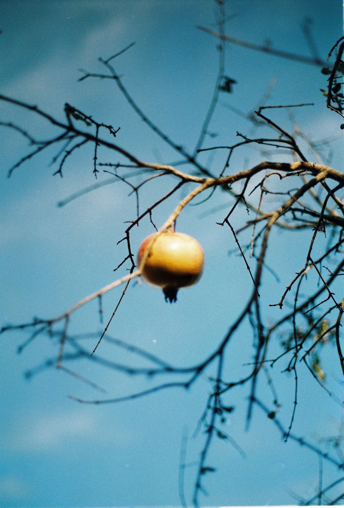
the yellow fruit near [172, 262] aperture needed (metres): 0.081
